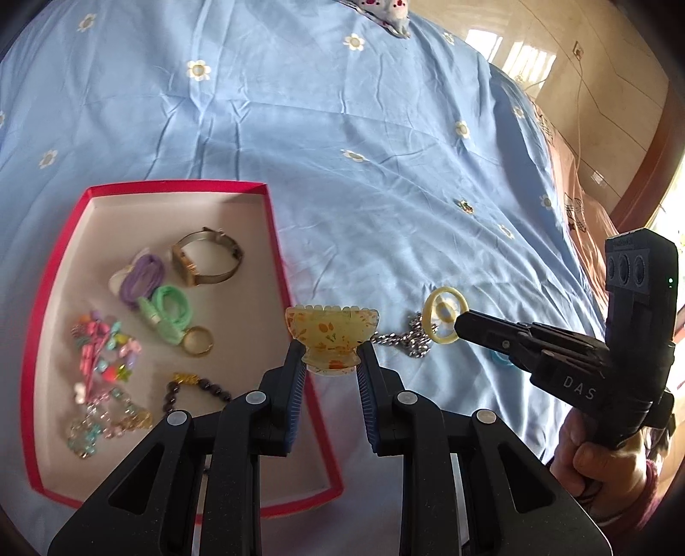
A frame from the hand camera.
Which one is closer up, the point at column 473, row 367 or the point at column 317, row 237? The point at column 473, row 367.
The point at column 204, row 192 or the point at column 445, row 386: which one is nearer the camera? The point at column 445, row 386.
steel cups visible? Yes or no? No.
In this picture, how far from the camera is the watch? 8.4 in.
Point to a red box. column 274, row 223
